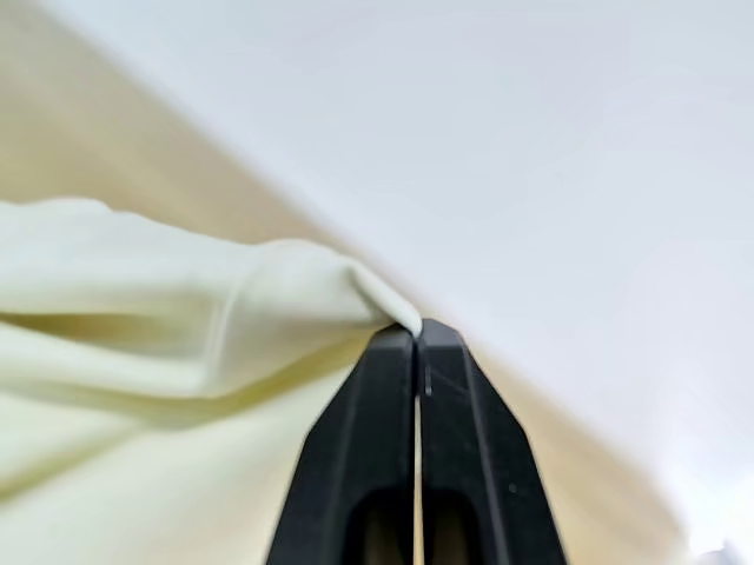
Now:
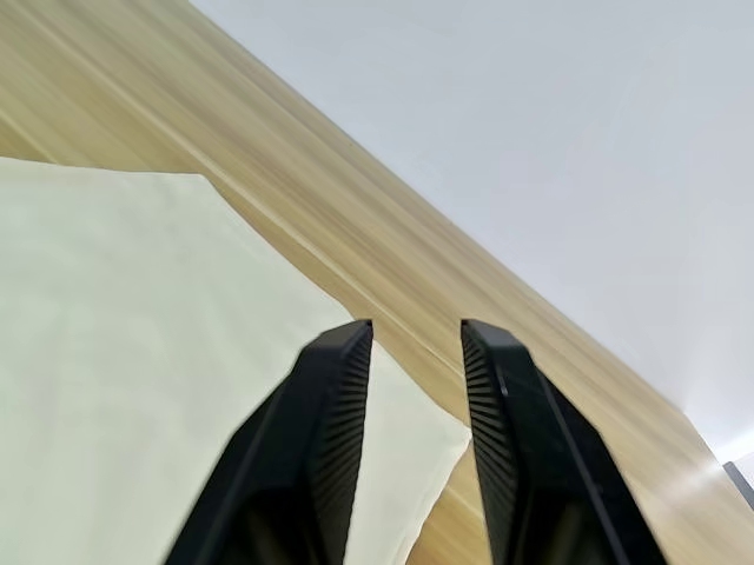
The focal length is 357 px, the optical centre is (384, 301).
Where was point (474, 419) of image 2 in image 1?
on the gripper
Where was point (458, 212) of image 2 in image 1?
hidden
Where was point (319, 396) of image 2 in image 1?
on the gripper
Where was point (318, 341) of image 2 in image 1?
on the gripper
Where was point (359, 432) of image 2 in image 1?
on the gripper
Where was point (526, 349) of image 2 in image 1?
on the gripper
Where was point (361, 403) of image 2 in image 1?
on the gripper
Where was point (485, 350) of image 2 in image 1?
on the gripper
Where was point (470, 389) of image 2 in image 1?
on the gripper
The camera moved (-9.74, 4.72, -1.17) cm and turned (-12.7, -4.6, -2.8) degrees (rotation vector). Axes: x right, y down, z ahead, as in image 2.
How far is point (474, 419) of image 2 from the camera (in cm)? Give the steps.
Match in image 1: it moves with the camera, so can't triangulate
Depth ~ 7.8 cm
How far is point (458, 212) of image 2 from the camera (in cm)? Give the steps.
Match in image 1: hidden, so can't triangulate
Depth ~ 55.6 cm
